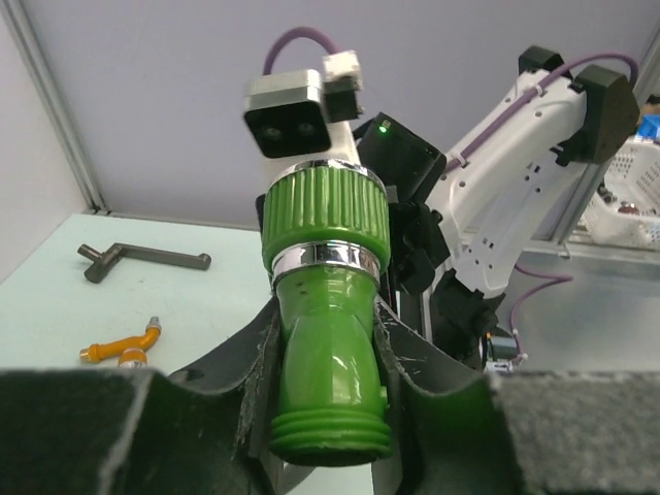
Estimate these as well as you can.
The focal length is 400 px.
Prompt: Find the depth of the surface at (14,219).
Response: 71 cm

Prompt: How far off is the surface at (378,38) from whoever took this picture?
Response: 65 cm

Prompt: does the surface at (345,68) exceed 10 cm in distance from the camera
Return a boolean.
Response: true

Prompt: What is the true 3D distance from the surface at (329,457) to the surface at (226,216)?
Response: 89 cm

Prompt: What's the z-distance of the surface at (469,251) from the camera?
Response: 53 cm

